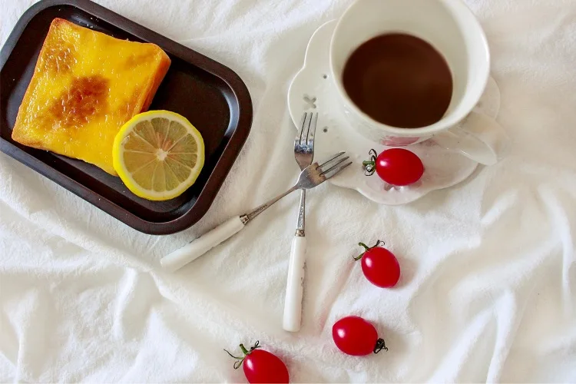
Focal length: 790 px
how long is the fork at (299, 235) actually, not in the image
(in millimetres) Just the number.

144

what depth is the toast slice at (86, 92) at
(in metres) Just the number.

0.523

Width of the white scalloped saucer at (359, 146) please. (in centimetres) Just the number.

12.7

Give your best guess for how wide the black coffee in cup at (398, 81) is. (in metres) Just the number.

0.069

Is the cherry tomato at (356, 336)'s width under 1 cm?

no

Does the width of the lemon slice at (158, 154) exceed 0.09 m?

no

